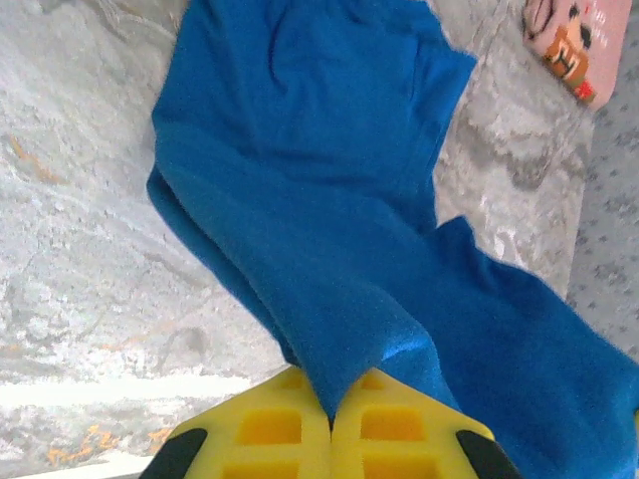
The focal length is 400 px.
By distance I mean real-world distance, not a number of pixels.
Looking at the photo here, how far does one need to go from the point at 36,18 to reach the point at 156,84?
63 mm

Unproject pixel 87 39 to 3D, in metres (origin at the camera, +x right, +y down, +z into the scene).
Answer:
(-0.129, -0.111, 0.219)

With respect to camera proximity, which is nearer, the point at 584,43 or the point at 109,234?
the point at 109,234

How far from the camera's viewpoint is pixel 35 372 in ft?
0.715

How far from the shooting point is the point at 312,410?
0.069 metres

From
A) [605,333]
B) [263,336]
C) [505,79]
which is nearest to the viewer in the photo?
[263,336]

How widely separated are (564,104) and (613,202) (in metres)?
0.220

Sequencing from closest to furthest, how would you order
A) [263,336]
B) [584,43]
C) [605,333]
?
[263,336] < [584,43] < [605,333]

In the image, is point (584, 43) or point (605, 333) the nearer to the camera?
point (584, 43)

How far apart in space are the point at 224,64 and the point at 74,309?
0.177 m

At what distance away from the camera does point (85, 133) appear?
8.75 inches

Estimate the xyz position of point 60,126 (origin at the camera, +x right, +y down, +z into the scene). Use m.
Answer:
(-0.141, -0.062, 0.215)

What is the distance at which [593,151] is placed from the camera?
2.293 feet

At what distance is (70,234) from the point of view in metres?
0.222

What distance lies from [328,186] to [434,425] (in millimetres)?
265

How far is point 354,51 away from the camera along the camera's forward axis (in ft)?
1.048

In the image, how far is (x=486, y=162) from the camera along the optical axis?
0.458 metres

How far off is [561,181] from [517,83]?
0.181 metres

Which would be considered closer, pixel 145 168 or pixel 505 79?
pixel 145 168

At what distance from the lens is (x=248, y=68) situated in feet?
0.881

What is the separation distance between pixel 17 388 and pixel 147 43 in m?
0.209

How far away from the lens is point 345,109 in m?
0.318

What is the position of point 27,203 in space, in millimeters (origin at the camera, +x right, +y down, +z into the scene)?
(-156, -19, 210)
